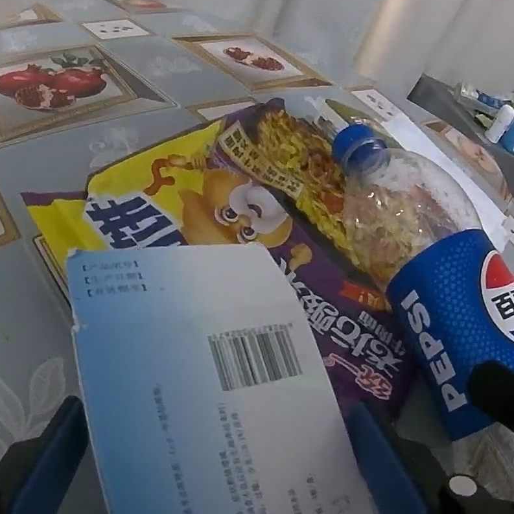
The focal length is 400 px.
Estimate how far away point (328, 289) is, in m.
0.185
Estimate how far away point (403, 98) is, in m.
0.406
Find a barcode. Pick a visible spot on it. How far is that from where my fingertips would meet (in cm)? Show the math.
Where the fingertips would meet: pixel (212, 408), depth: about 13.1 cm
Barcode: pixel (247, 356), depth: about 11.0 cm
Ahead = object depth - fingertip depth = 11.0 - 13.1 = -2.1 cm
Right of the fingertips: about 1.0 cm
Down from the fingertips: about -2.0 cm
Distance = sqrt(ahead^2 + right^2 + down^2) = sqrt((-2.1)^2 + 1.0^2 + (-2.0)^2) = 3.1 cm
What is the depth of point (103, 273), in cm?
11.4
